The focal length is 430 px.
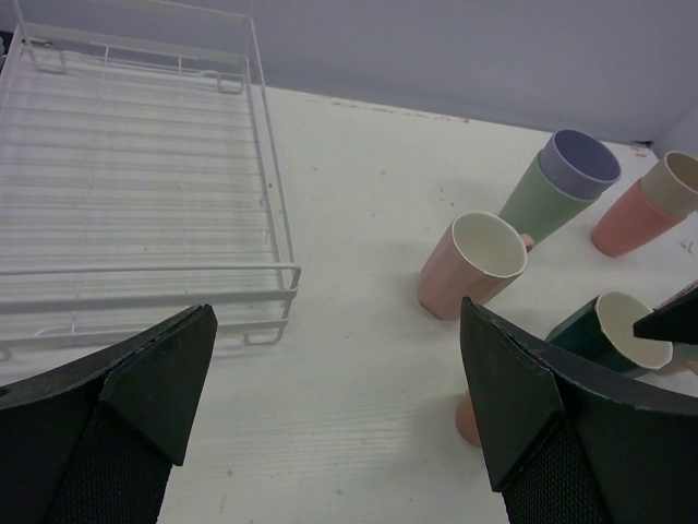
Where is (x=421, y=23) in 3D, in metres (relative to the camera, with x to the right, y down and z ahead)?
(0.098, -0.361, 0.630)

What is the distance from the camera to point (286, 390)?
392 millimetres

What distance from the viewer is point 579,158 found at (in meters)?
0.505

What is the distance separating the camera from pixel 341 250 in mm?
501

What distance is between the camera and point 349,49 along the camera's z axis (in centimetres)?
65.0

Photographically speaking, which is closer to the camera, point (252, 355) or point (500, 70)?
point (252, 355)

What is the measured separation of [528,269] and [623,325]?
6.56 inches

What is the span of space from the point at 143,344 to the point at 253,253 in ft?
1.177

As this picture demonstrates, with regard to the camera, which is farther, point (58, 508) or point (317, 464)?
point (317, 464)

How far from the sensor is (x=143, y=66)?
58.4cm

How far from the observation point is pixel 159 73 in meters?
0.586

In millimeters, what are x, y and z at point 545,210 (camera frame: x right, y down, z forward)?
(224, -65, 499)

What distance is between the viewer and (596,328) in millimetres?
399

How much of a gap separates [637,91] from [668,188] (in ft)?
1.265

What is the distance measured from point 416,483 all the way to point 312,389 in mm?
125

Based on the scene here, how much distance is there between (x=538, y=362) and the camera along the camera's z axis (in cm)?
9.1

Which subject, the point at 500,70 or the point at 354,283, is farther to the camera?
the point at 500,70
